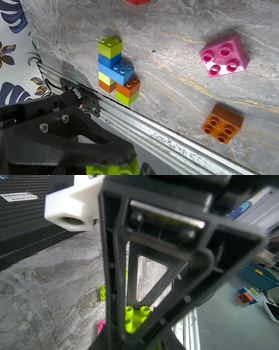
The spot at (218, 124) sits 21.7 cm from the camera.
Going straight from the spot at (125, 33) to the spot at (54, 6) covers 22.2 cm.
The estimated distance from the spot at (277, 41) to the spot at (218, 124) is 9.7 cm.
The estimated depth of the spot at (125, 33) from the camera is 25.5 cm.
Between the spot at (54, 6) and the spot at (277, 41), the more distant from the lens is the spot at (54, 6).
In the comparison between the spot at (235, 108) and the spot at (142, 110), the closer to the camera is the spot at (235, 108).
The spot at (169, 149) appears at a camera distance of 32.1 cm.
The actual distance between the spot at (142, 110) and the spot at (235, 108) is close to 14.9 cm.
